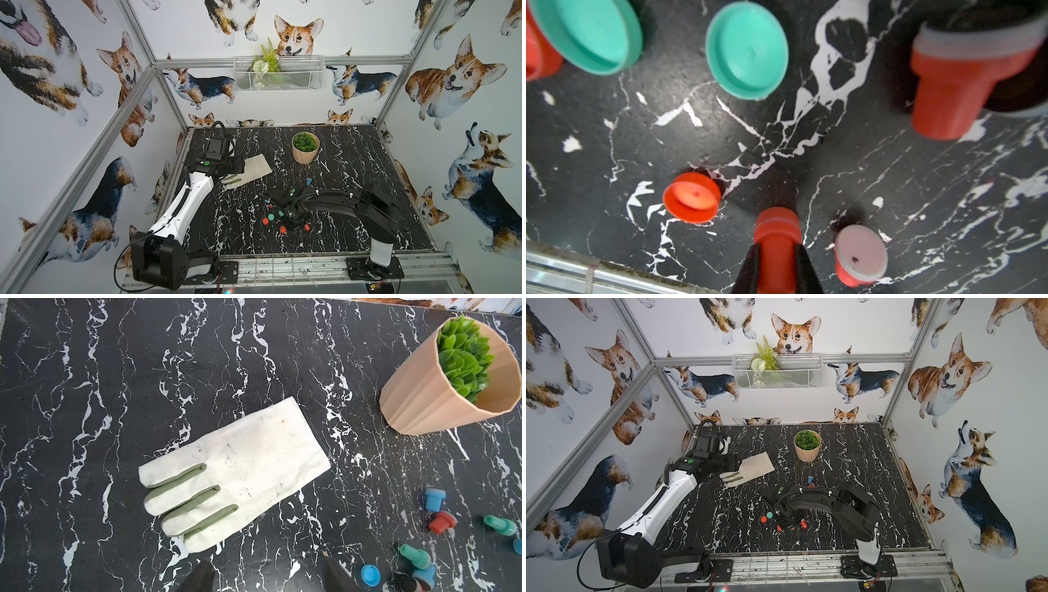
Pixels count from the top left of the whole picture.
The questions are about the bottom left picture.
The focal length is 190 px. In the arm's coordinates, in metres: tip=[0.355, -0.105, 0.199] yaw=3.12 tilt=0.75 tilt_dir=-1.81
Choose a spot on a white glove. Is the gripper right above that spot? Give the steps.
White glove: at (236, 474)
Spot straight below the gripper: (245, 534)
Offset right in the picture ≈ -0.016 m
Offset up in the picture ≈ 0.078 m
Picture right, in the arm's axes = (cos(yaw), sin(yaw)) = (cos(3.12), sin(3.12)) = (-1.000, 0.022)
Picture up, in the arm's axes = (-sin(yaw), cos(yaw)) = (-0.022, -1.000)
Move = offset right · picture right + offset up · picture up = -0.016 · (-1.000, 0.022) + 0.078 · (-0.022, -1.000) = (0.014, -0.078) m
Goal = tip + move = (0.355, -0.105) + (0.014, -0.078) = (0.369, -0.183) m
Length of the move = √(0.014² + (-0.078)²) = 0.079 m
Lined up (within 0.02 m)? 0.079 ≥ 0.02, so no
